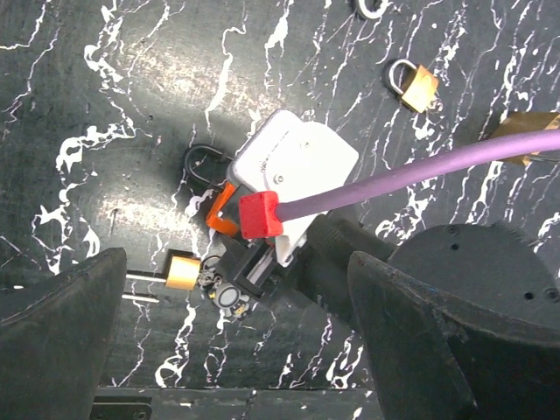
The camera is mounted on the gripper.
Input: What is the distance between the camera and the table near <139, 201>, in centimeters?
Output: 30.2
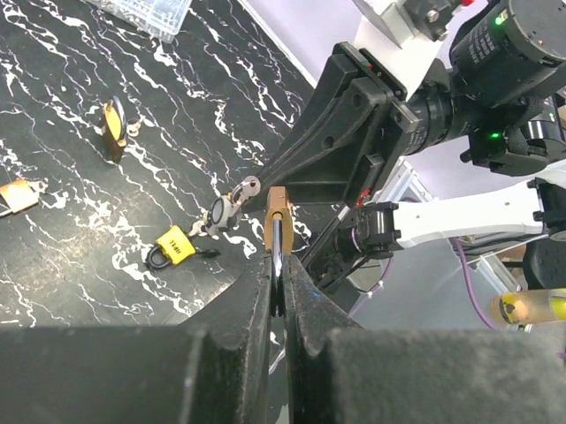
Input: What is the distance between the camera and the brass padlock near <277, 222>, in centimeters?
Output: 16.2
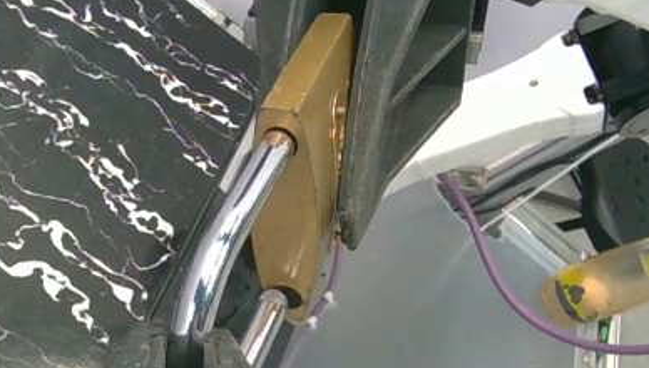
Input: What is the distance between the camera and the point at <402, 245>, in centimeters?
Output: 83.8
